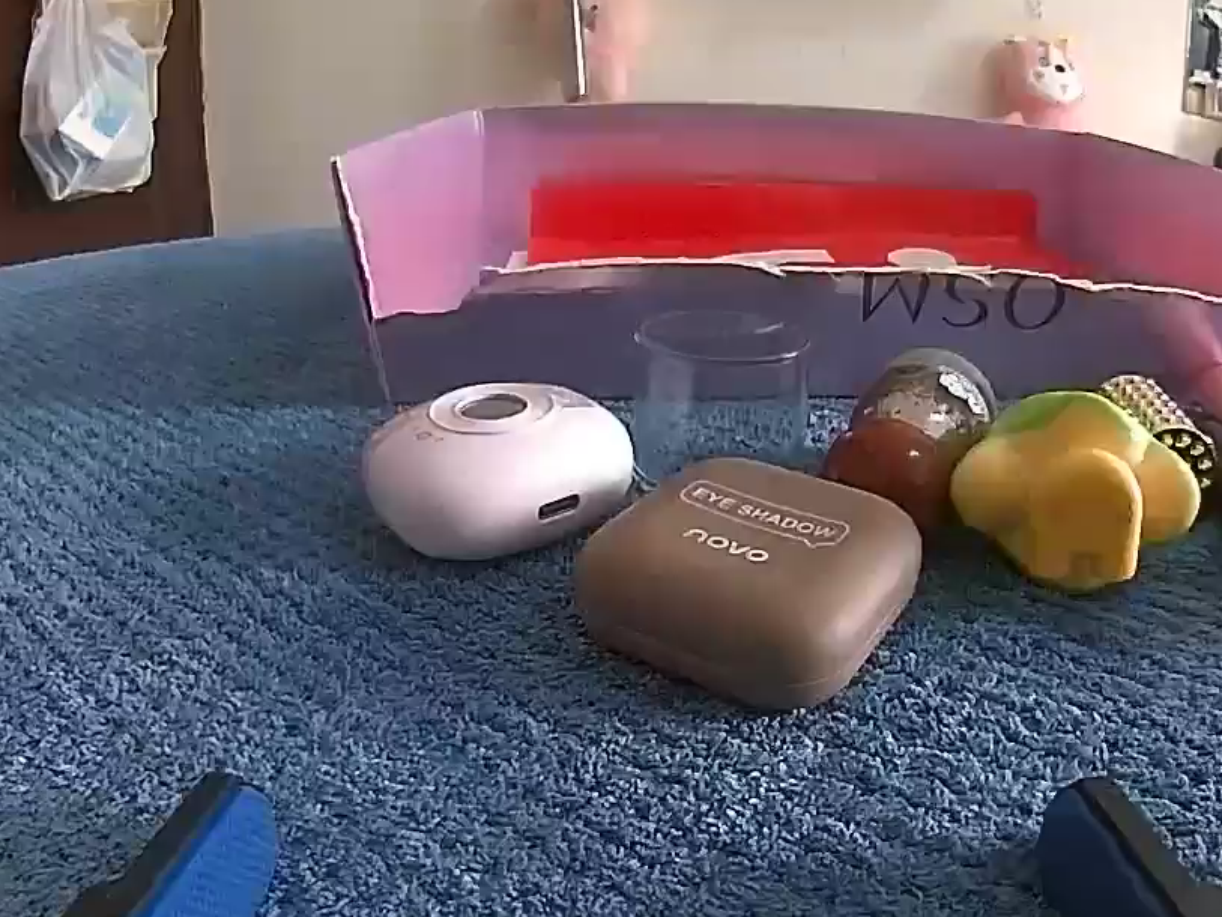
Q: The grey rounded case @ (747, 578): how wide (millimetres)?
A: 48 millimetres wide.
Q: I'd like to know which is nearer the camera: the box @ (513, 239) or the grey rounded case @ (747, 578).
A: That's the grey rounded case.
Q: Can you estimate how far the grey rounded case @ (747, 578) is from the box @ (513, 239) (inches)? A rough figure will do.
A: roughly 13 inches
